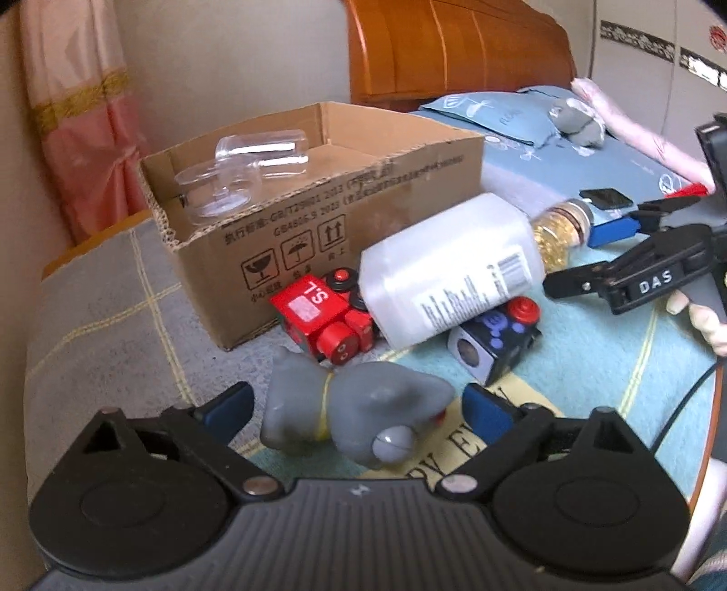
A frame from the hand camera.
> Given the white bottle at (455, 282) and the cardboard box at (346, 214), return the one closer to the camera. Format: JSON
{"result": "white bottle"}
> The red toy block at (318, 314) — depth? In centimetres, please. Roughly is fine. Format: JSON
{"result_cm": 17}
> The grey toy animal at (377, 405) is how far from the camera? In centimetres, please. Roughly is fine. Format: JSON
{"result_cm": 11}
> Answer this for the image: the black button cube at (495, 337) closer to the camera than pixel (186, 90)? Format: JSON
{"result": true}
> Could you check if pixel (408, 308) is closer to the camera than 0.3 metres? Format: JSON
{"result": true}
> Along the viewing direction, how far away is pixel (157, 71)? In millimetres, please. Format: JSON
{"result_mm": 642}
